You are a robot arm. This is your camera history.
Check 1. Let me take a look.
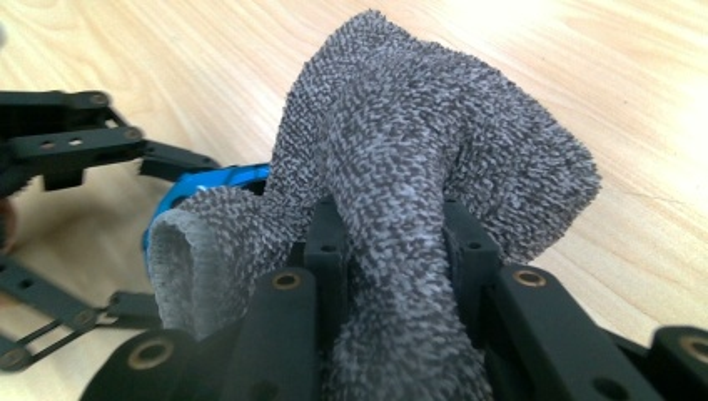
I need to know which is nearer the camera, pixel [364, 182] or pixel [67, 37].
Pixel [364, 182]

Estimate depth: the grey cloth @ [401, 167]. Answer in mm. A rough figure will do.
79 mm

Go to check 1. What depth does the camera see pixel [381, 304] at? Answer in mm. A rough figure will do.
67 mm

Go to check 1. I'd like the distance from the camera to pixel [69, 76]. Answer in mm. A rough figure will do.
264 mm

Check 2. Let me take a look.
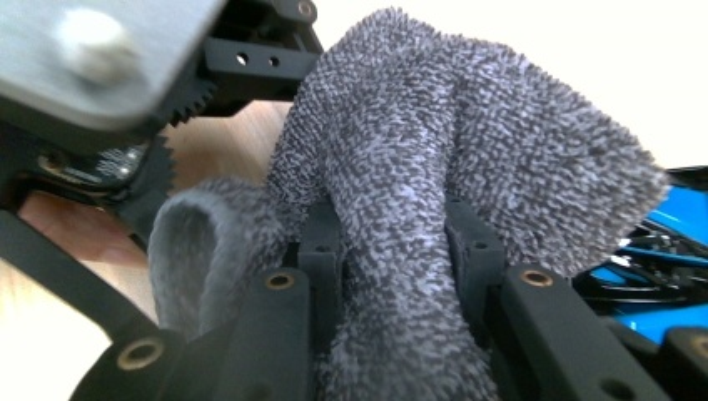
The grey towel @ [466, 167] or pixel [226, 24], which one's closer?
The grey towel @ [466, 167]

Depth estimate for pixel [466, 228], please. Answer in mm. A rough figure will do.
78 mm

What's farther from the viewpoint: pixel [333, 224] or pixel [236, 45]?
Pixel [236, 45]

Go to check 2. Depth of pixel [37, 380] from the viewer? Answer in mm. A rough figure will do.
140 mm

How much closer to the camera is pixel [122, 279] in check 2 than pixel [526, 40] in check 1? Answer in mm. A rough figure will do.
77 mm

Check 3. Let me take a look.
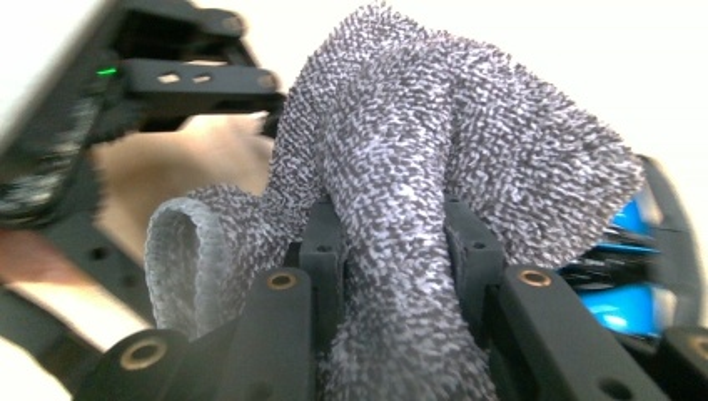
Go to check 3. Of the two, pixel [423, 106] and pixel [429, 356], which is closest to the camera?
Pixel [429, 356]

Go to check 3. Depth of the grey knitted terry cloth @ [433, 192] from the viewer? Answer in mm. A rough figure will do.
79 mm

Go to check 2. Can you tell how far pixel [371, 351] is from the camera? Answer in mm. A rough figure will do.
65 mm

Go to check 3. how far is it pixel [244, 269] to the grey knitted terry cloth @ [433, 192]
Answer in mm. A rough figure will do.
46 mm

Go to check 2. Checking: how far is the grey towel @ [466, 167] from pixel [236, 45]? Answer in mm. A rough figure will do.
73 mm

